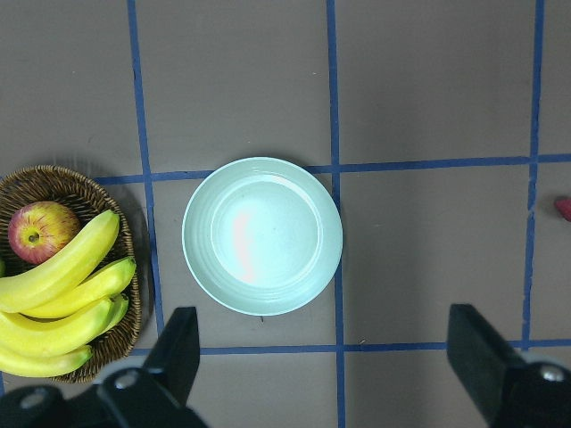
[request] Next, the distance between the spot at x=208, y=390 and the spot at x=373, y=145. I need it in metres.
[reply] 0.393 m
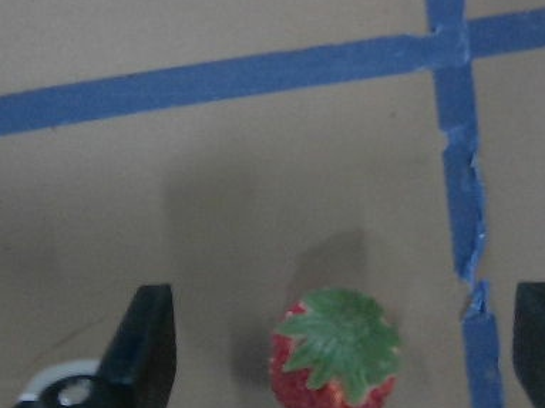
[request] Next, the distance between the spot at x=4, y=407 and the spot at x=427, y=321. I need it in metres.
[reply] 0.117 m
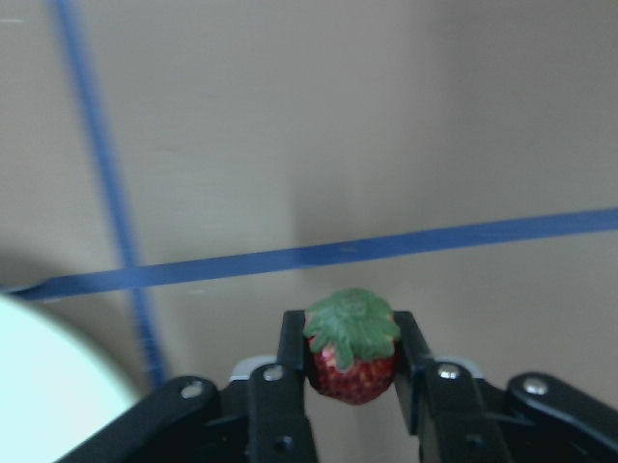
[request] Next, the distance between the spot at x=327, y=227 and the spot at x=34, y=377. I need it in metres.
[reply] 0.154 m
